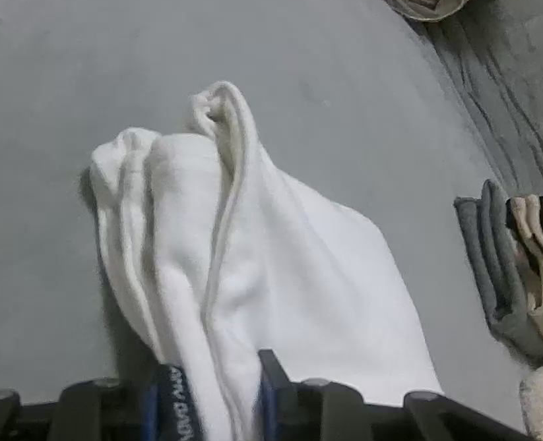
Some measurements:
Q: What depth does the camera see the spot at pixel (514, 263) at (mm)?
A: approximately 484 mm
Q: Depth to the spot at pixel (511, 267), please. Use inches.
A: approximately 18.9 in
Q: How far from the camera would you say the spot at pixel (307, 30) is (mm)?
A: approximately 451 mm
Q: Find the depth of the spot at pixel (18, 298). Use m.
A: approximately 0.133 m
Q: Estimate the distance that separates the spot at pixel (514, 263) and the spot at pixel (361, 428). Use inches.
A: approximately 18.6 in
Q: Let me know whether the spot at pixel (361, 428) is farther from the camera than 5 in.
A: nope
